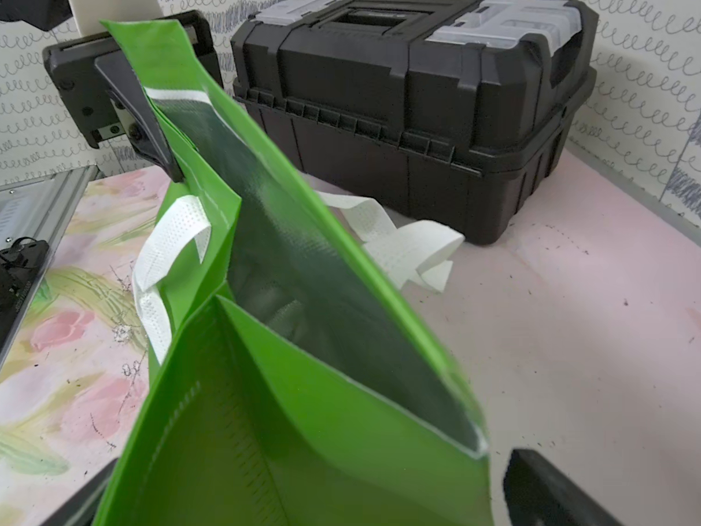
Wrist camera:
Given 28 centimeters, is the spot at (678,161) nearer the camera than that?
Nope.
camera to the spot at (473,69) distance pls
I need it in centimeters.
32.5 centimeters.
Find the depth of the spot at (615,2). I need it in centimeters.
46.4 centimeters.
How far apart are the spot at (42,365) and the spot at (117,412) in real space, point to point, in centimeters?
11.7 centimeters.
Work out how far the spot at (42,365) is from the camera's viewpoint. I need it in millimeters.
375 millimeters.
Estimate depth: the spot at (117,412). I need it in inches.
13.1 inches.
